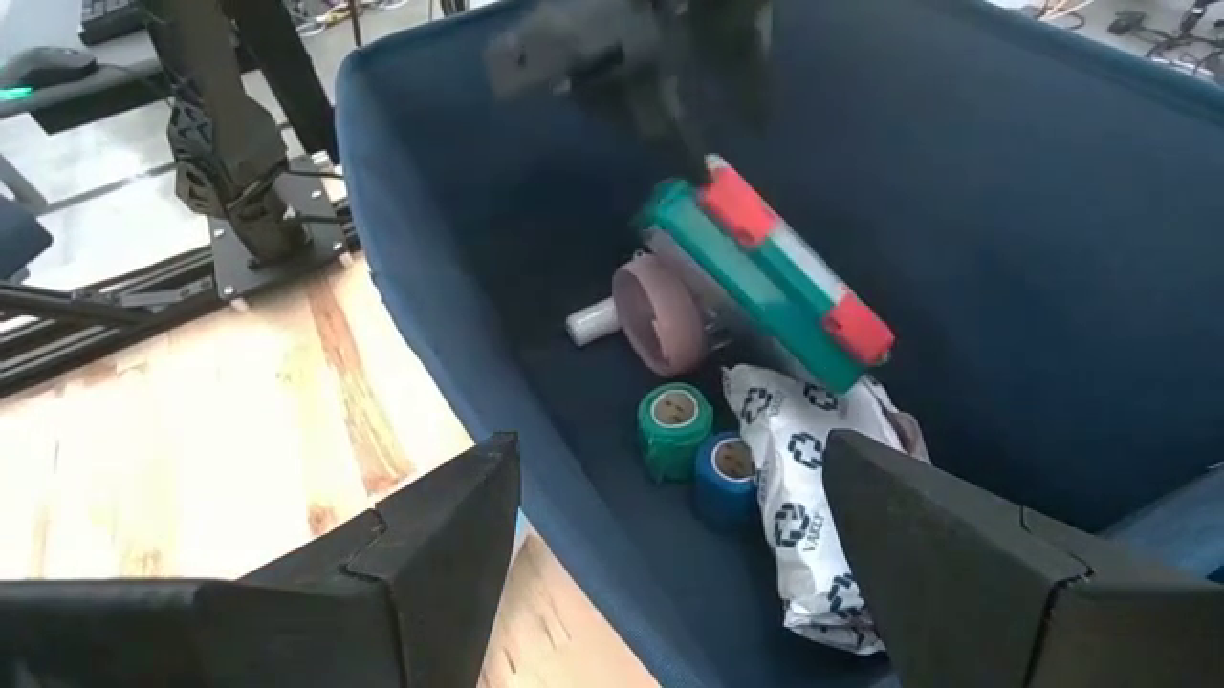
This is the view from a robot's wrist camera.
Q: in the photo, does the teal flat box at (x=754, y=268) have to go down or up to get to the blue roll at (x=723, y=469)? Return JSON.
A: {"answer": "down"}
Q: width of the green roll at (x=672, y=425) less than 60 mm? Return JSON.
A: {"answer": true}
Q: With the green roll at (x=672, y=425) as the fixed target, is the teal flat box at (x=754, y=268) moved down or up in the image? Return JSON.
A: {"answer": "down"}
